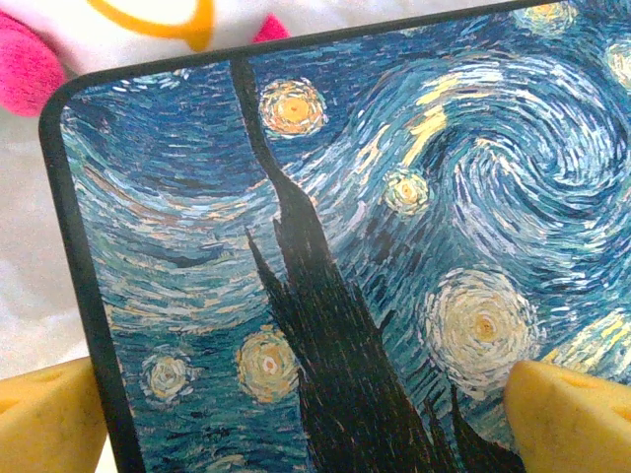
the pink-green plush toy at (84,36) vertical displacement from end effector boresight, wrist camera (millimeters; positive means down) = -77
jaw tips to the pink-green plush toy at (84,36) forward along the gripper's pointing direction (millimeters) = 74
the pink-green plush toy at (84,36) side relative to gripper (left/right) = left
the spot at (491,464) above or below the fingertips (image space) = below
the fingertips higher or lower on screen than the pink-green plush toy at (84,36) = lower
